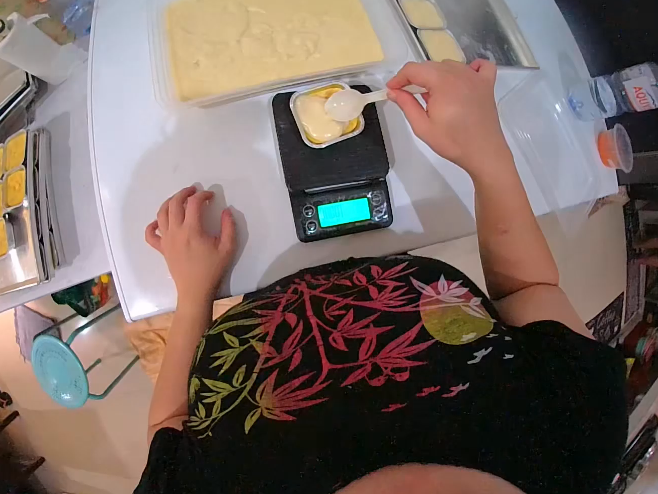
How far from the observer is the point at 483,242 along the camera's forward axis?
30.2 centimetres

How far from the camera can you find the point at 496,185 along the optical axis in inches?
9.51

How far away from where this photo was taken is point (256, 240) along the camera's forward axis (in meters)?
0.391

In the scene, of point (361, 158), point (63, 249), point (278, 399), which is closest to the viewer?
point (278, 399)

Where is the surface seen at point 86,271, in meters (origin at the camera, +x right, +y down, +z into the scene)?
(-0.449, 0.040, 0.443)

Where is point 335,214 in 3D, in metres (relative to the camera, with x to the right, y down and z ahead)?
(0.009, -0.042, 0.393)

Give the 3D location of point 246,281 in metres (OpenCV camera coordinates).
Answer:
(-0.108, 0.045, 0.395)

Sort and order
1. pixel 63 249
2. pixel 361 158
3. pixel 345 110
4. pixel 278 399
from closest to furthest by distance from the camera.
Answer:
pixel 278 399 → pixel 345 110 → pixel 361 158 → pixel 63 249

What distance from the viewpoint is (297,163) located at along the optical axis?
0.373 meters

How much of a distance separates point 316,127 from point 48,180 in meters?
0.523

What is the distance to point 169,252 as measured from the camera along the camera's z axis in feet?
1.102

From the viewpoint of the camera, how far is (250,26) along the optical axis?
0.995 ft

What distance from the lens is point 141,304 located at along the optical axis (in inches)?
14.94

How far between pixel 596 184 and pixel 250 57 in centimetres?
72.6

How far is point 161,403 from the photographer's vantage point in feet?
0.992

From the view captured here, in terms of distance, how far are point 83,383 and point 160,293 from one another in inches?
31.19

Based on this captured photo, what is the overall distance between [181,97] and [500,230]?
14.56 inches

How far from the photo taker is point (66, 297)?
2.558ft

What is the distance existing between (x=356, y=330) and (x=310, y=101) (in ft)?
0.842

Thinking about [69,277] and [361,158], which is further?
[69,277]

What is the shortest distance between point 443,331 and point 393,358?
0.042m

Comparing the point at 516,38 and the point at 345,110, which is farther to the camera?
the point at 516,38

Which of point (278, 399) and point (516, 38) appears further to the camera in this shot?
point (516, 38)
